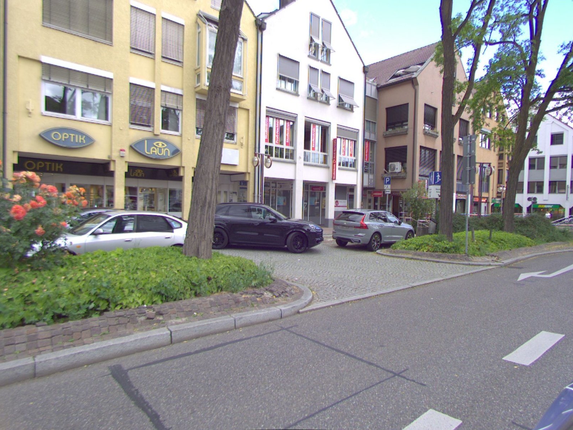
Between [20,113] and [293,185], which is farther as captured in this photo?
[293,185]

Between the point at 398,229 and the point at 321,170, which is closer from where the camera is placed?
the point at 398,229

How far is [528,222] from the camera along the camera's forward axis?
62.6 ft

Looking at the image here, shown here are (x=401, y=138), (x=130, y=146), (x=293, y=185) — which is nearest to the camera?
(x=130, y=146)

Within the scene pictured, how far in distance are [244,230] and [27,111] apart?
9.62 m

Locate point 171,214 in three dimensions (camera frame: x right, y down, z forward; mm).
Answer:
(-3071, -8, 9502)

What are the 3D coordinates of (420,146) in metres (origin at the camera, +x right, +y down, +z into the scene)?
(10.52, -5.13, 27.57)

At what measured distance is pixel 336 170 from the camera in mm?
24634

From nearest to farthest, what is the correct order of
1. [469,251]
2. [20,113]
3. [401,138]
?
1. [469,251]
2. [20,113]
3. [401,138]

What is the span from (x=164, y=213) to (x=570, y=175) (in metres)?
57.2

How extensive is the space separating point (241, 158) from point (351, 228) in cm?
852

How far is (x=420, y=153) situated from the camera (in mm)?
27676

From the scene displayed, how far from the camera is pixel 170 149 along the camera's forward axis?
17301 mm

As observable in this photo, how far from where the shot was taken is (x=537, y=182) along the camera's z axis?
1999 inches

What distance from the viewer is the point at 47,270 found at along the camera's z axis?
179 inches

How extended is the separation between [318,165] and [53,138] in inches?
595

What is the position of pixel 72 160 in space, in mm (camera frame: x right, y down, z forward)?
(-10056, -2464, 16823)

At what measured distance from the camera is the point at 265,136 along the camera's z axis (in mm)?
21031

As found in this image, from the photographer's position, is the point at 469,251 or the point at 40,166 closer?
the point at 469,251

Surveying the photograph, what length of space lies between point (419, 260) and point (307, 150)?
1367cm

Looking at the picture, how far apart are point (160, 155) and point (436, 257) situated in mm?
12854

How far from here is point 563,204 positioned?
48633 millimetres

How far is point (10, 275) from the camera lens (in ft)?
14.4
